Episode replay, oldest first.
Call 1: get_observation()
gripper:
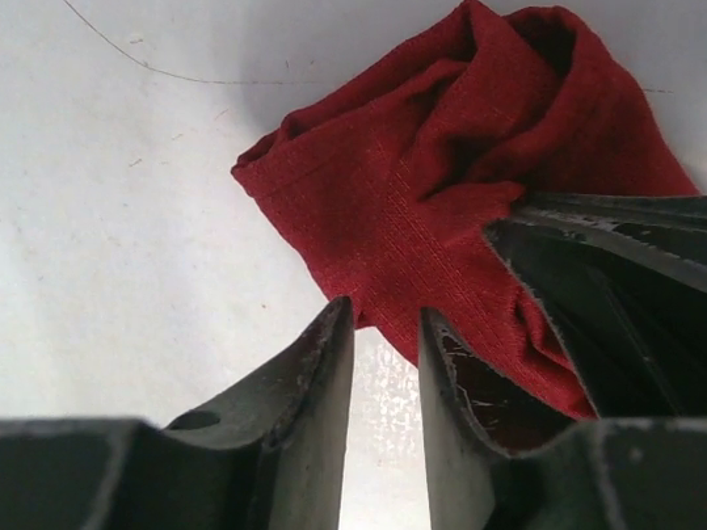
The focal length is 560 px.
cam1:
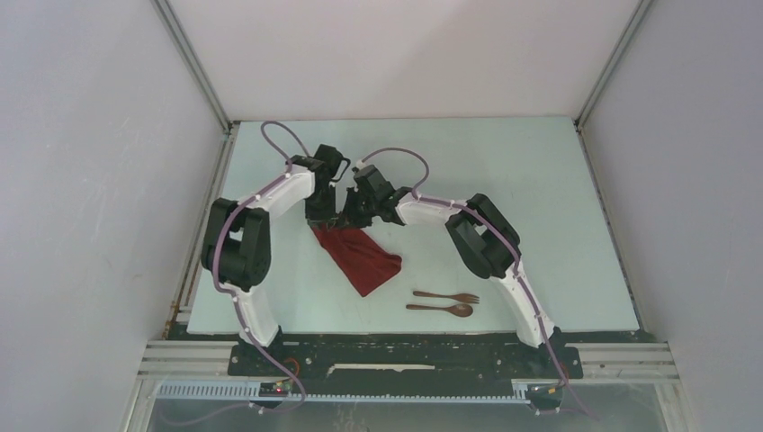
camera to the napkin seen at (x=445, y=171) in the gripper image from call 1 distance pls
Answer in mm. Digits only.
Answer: 141
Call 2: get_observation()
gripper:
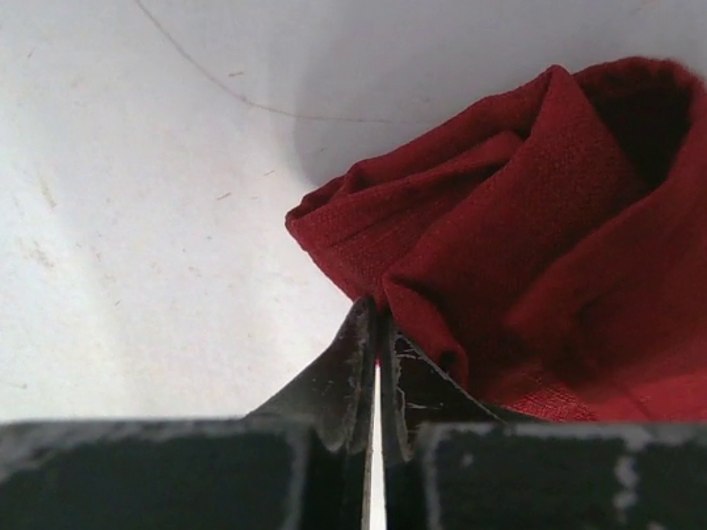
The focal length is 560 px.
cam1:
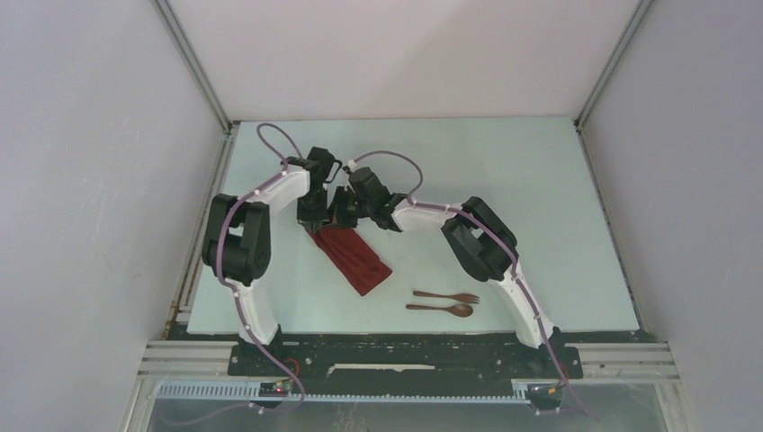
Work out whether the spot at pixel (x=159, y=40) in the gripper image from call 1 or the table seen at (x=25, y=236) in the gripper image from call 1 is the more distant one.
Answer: table seen at (x=25, y=236) in the gripper image from call 1
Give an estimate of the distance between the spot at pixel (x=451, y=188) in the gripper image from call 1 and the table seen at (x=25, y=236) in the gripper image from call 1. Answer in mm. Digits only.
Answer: 155
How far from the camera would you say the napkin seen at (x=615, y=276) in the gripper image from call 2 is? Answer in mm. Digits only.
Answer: 134
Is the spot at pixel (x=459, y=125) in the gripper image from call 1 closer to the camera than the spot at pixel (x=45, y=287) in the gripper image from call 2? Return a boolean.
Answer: true
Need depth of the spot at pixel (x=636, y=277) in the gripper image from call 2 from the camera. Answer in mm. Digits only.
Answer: 135
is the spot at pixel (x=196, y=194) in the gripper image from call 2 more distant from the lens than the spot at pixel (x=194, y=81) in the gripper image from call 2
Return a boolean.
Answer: true
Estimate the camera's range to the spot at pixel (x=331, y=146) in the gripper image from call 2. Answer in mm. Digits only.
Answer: 150
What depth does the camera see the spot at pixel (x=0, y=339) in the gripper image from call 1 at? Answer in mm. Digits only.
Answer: 244
